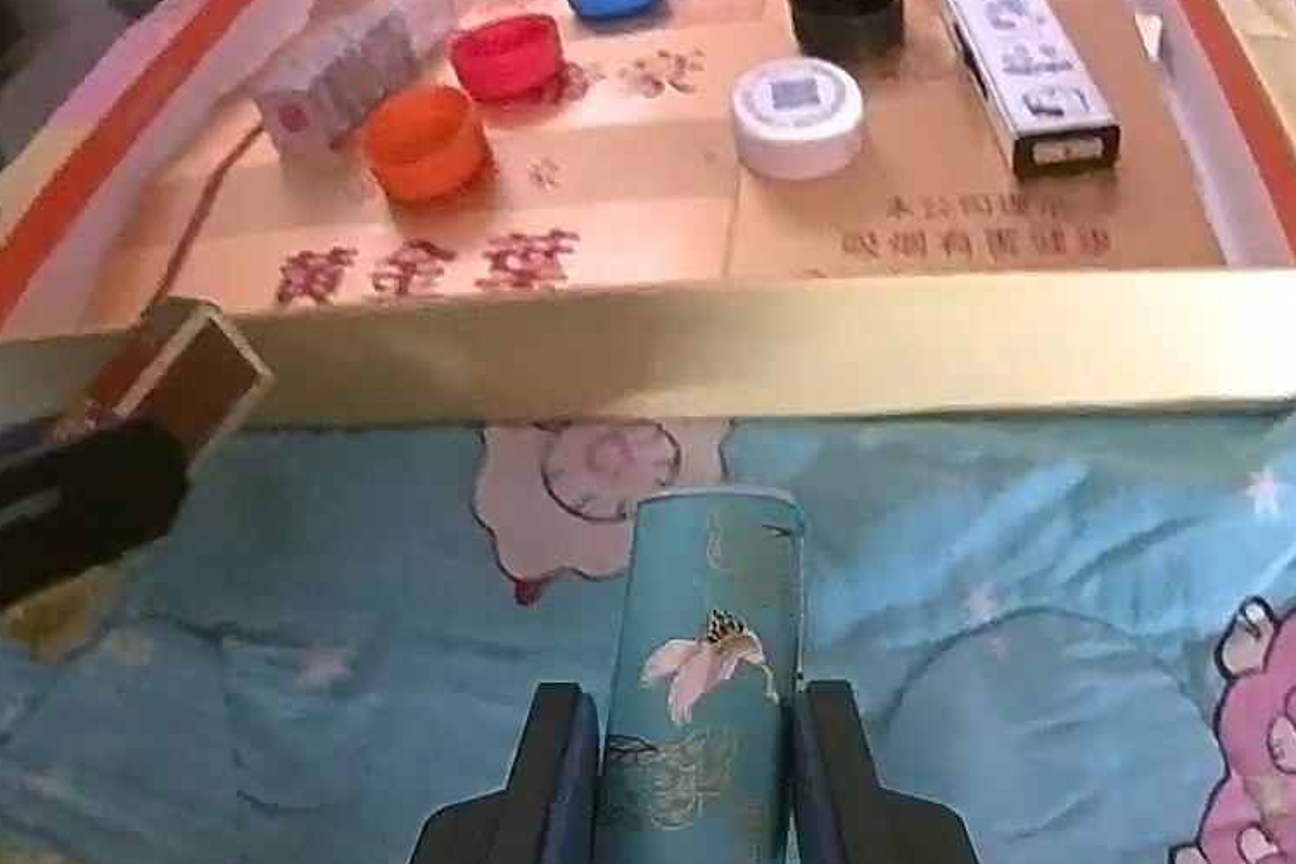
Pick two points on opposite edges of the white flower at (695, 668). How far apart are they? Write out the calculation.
True span ≈ 1.4 cm
Edge pixels: (644, 682), (763, 652)
Span in the image = √((763 − 644)² + (682 − 652)²) = 123 px
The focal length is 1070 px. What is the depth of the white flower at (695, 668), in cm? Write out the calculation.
Depth = focal length × true span ÷ span in the image = 1070 × 1.4 ÷ 123 = 12.2 cm
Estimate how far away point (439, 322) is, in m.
0.181
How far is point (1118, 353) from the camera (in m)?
0.167
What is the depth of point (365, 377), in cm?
19.6
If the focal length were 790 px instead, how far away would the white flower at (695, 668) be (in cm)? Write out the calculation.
Depth = focal length × true span ÷ span in the image = 790 × 1.4 ÷ 123 = 9.0 cm
